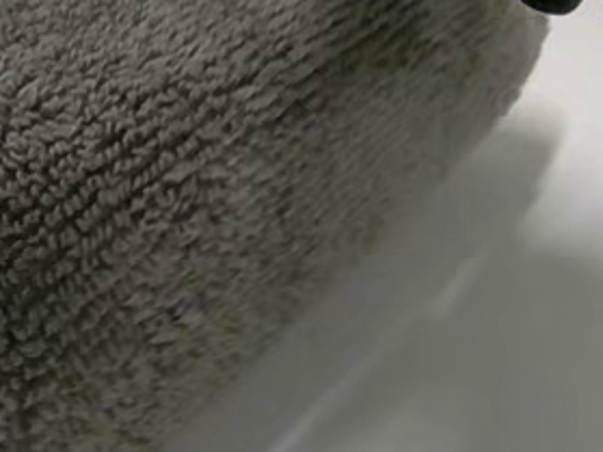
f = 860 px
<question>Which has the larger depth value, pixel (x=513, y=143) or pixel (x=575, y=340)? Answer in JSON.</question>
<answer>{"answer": "pixel (x=513, y=143)"}</answer>
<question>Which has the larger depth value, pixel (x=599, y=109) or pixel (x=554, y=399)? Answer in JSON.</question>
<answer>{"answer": "pixel (x=599, y=109)"}</answer>
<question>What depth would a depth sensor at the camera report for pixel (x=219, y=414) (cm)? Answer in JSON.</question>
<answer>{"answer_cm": 23}</answer>
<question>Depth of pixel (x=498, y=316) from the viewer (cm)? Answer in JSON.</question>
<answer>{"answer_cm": 26}</answer>
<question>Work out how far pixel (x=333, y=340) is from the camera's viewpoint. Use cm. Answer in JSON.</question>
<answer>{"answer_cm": 26}</answer>
